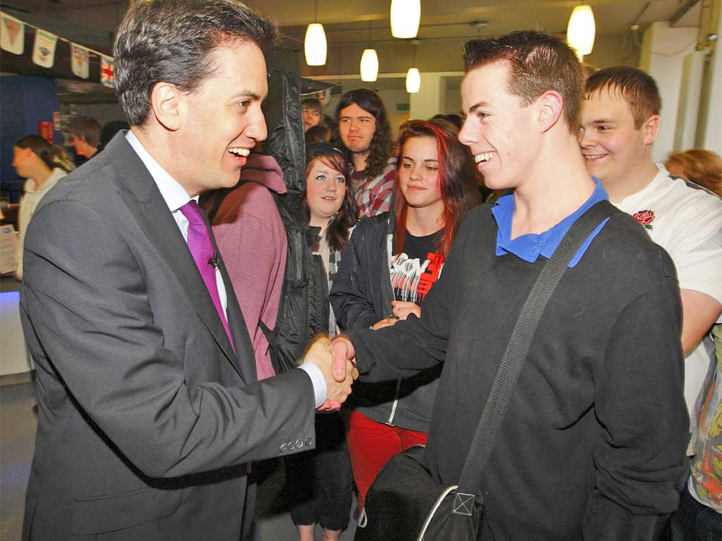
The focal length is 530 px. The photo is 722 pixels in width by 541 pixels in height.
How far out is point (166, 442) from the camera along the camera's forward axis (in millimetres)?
1051

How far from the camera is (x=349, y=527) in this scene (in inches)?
110

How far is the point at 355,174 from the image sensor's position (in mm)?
3516

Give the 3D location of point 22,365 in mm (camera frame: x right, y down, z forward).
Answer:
(-2966, 836, 4598)

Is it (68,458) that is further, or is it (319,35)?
(319,35)

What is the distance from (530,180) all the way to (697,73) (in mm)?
4604

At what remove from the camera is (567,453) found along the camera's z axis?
1229 mm

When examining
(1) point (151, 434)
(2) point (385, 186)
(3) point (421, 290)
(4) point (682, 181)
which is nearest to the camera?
(1) point (151, 434)

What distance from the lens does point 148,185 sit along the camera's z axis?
1.19m

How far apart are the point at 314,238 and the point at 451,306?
1.29 metres

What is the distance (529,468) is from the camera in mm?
1227

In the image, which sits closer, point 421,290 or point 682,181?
point 682,181

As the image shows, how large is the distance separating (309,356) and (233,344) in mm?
218

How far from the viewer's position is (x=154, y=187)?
3.95 feet

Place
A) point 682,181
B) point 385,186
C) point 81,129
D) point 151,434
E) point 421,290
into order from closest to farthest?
point 151,434 → point 682,181 → point 421,290 → point 385,186 → point 81,129

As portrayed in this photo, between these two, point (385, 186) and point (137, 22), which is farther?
point (385, 186)

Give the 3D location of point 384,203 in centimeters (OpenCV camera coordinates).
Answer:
(13, -36, 281)

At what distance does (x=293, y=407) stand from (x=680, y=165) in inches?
107

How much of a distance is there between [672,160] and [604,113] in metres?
1.60

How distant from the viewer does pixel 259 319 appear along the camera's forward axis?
224cm

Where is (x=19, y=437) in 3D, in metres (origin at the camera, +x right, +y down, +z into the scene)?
(-2.35, 1.15, 3.62)

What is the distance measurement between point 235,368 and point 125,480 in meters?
0.34

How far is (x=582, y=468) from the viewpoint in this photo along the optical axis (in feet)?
4.09
